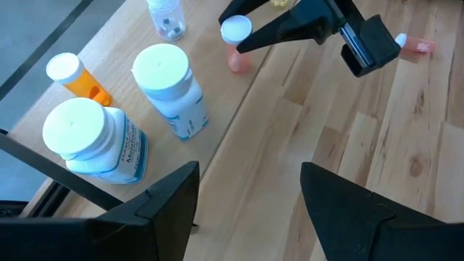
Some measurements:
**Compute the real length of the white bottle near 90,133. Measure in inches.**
In real life, the white bottle near 90,133 is about 3.3 inches long.

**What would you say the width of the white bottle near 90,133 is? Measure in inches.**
The real width of the white bottle near 90,133 is roughly 1.9 inches.

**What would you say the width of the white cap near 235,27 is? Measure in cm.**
Edge to edge, the white cap near 235,27 spans 2.9 centimeters.

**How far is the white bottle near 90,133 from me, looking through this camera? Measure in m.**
The white bottle near 90,133 has a depth from the camera of 0.144 meters.

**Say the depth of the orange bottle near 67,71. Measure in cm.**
From the viewpoint of this photo, the orange bottle near 67,71 is 18.7 centimeters away.

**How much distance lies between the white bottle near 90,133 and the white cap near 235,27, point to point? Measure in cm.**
Taking depth into account, the white bottle near 90,133 and the white cap near 235,27 are 14.2 centimeters apart.

